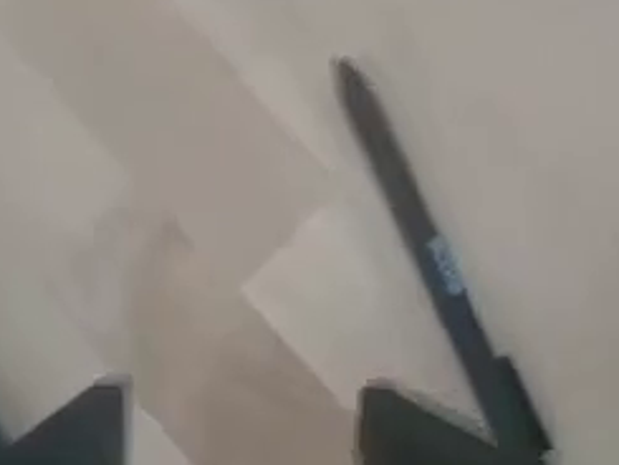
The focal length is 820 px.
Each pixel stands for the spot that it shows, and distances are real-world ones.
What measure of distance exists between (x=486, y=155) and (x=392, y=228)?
3.5cm

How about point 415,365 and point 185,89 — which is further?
point 185,89

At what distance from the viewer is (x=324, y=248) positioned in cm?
26.0

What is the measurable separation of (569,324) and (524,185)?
0.140 ft

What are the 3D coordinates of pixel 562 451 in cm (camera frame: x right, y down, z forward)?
(7.0, 6.2, 24.3)

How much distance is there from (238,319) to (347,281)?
0.116ft

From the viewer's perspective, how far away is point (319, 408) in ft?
0.822

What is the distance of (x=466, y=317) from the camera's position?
250 millimetres

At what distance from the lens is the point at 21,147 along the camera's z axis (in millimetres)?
274

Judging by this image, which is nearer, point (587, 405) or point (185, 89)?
point (587, 405)

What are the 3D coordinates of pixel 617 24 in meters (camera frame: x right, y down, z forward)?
(0.089, -0.061, 0.265)

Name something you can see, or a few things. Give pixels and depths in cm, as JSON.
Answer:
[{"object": "dark pen", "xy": [428, 259], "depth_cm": 25.5}]

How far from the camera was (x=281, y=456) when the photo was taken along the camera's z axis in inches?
9.79

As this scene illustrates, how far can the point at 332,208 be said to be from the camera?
26.2 cm

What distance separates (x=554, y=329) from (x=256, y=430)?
92 millimetres

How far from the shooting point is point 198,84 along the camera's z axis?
0.273 m

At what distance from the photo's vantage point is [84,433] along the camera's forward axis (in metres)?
0.085
